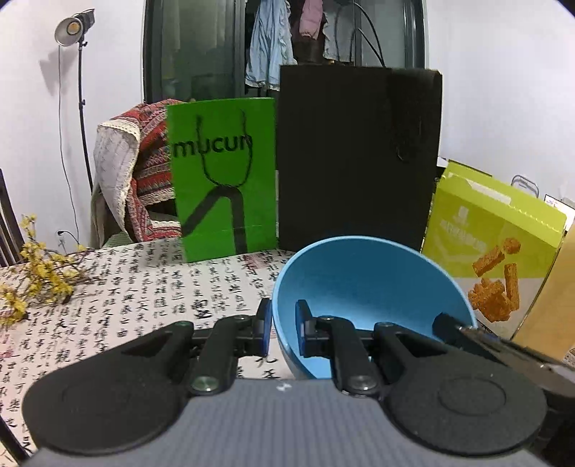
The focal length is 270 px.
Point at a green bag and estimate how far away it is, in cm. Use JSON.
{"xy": [222, 143], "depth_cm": 40.6}
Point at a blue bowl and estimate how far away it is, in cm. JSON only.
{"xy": [368, 281], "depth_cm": 24.5}
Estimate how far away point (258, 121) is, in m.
0.410
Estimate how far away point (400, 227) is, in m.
0.423
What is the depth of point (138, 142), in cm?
77.9
